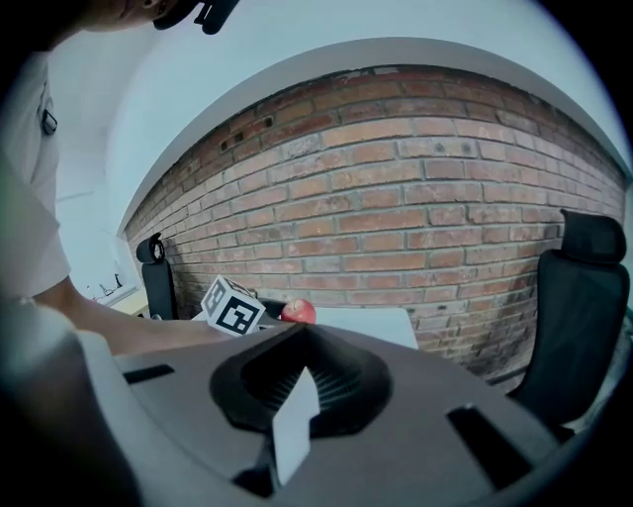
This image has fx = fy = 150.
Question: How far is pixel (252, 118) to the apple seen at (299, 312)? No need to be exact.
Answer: 0.56 metres

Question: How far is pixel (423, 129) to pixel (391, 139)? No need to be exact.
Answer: 0.09 metres

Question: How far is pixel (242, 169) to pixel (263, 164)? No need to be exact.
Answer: 0.08 metres

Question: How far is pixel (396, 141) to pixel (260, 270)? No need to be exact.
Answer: 0.57 metres

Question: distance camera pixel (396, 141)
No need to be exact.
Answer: 0.29 metres

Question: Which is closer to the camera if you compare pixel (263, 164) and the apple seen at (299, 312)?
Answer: the apple seen at (299, 312)

